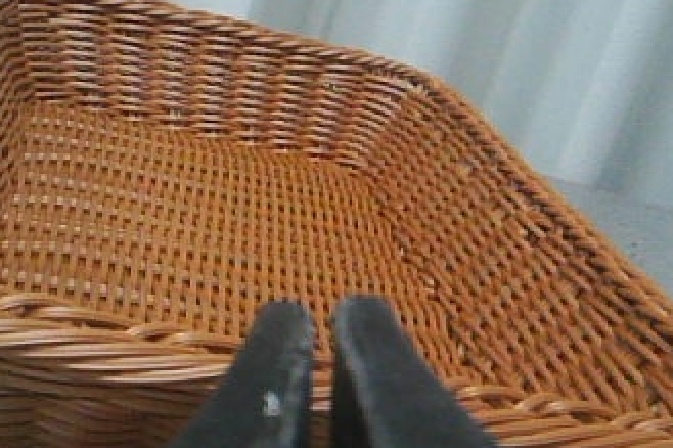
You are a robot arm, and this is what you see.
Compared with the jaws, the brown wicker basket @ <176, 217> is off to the left.
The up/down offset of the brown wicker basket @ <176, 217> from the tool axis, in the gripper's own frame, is 3.9 inches down.
